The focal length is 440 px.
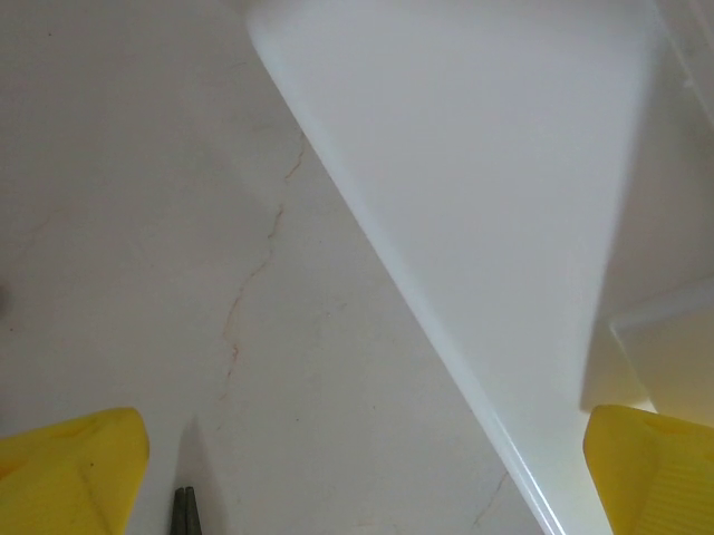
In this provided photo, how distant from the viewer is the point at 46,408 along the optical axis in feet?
0.51

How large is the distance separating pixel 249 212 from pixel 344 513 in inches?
5.49

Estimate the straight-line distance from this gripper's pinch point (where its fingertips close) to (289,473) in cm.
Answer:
11.1

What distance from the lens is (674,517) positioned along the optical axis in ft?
0.23

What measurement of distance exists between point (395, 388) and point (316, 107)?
0.14 m

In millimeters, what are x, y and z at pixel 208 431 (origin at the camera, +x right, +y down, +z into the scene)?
(-60, 66, 175)

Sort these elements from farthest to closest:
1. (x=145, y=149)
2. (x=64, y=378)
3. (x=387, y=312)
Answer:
(x=387, y=312)
(x=145, y=149)
(x=64, y=378)

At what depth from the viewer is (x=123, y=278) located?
0.555 ft

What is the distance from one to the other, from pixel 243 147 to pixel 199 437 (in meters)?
0.12

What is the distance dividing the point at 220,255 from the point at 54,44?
0.338 feet

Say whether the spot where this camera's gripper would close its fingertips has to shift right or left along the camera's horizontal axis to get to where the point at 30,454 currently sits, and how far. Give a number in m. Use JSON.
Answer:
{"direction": "left", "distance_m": 0.056}

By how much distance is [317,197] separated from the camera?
20.5 centimetres

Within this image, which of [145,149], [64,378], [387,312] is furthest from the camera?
[387,312]

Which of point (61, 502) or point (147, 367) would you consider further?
point (147, 367)

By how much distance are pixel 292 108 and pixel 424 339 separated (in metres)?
0.13

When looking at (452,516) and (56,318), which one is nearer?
(56,318)

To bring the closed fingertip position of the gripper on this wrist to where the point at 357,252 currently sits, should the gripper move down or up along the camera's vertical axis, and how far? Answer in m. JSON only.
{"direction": "up", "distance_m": 0.042}

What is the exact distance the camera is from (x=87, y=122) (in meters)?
0.17

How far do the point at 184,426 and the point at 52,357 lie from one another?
0.05 meters

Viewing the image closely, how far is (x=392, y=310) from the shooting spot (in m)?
0.21

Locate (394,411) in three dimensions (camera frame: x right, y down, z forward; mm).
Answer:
(17, 69, 208)

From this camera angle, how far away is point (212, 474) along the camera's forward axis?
6.84 inches

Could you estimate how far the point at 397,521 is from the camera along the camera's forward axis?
203mm

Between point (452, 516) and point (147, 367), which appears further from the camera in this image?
point (452, 516)

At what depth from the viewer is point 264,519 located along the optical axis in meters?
0.18

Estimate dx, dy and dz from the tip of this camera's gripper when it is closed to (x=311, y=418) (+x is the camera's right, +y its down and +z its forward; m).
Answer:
(-0.022, 0.032, 0.099)

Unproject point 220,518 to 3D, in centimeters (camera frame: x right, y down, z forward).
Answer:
(-5.5, 10.0, 17.3)
